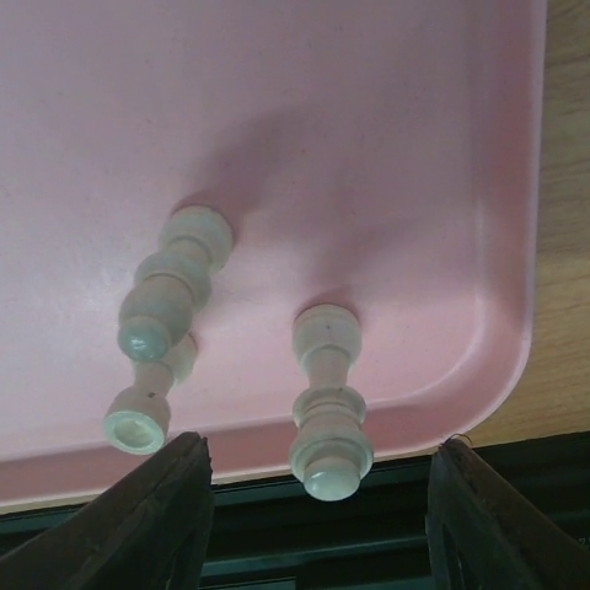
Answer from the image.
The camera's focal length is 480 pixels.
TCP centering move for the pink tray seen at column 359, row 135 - right: 1 cm / up: 6 cm
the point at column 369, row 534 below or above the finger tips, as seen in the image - below
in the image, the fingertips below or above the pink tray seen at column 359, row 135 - below
